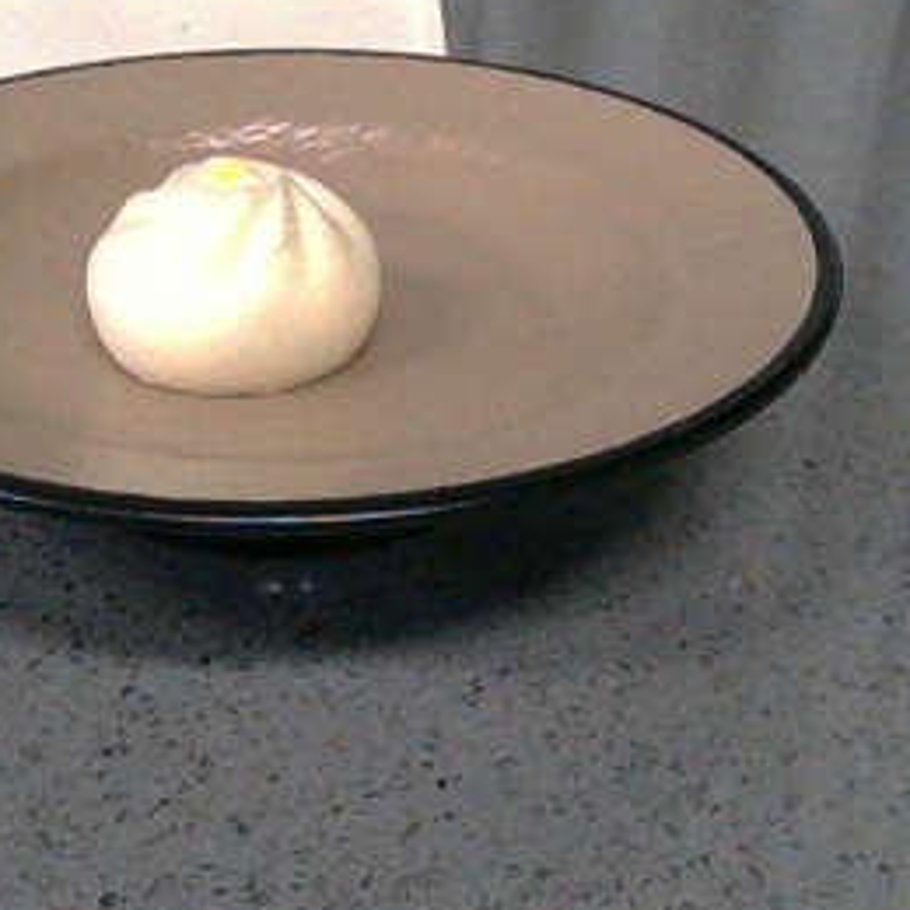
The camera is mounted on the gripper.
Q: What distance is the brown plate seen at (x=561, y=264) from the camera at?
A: About 31.7 centimeters.
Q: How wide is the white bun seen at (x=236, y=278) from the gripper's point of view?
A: About 5.8 centimeters.
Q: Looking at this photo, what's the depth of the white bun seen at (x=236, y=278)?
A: About 25.7 centimeters.
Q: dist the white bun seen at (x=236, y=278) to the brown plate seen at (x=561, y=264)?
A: About 9.2 centimeters.
